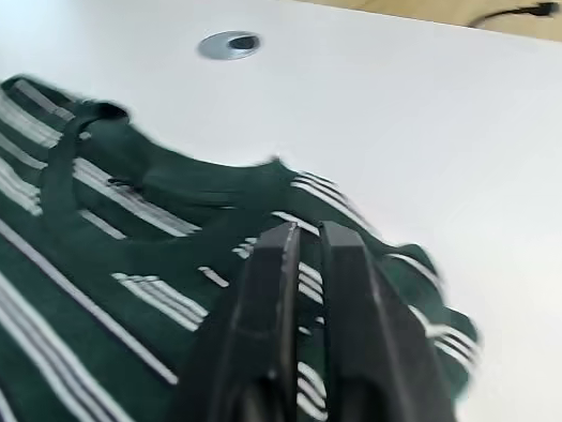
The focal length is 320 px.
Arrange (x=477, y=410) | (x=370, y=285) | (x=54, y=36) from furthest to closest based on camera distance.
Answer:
(x=54, y=36) → (x=477, y=410) → (x=370, y=285)

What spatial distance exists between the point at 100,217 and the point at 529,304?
0.674 ft

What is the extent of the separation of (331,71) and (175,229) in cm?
19.4

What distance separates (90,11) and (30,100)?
0.233 meters

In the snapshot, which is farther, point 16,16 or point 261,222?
point 16,16

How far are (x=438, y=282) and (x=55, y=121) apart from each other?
264mm

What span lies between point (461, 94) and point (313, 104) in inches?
4.41

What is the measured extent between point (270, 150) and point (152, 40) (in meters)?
0.226

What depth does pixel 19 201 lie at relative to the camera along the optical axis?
0.189 m

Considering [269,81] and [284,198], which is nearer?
[284,198]

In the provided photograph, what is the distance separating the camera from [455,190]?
175mm

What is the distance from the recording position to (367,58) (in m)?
0.290

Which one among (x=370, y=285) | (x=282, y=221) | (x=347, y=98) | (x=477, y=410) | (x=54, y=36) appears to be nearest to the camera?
(x=370, y=285)

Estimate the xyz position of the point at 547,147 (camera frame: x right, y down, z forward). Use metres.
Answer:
(0.166, -0.040, 0.195)

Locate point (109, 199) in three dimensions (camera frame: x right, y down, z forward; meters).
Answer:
(-0.093, -0.006, 0.184)

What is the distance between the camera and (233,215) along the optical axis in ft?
0.554

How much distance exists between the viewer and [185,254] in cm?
15.6

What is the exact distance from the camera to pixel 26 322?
0.454 feet

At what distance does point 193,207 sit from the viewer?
0.175 meters

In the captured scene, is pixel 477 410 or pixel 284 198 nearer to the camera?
pixel 477 410

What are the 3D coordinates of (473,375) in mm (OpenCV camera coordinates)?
(70, 60, 111)

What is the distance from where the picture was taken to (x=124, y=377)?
12.1 cm

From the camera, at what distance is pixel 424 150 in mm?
199
